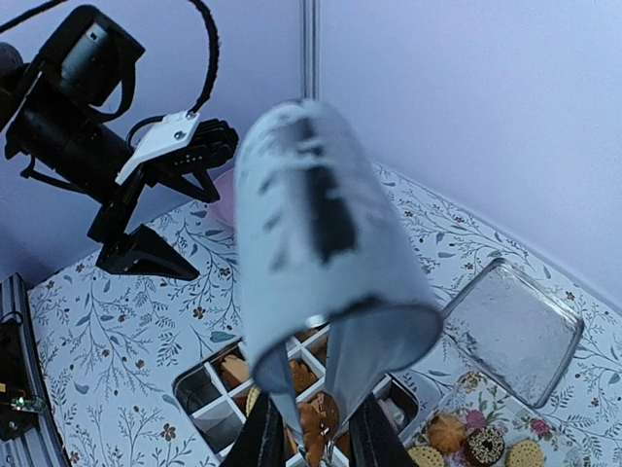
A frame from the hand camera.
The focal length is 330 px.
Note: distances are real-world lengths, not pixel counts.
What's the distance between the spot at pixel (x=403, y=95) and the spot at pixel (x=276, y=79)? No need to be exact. 275 mm
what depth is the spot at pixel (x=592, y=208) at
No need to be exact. 387 mm
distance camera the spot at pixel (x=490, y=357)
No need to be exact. 350 mm
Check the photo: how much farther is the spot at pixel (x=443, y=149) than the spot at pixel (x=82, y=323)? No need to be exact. 177 mm
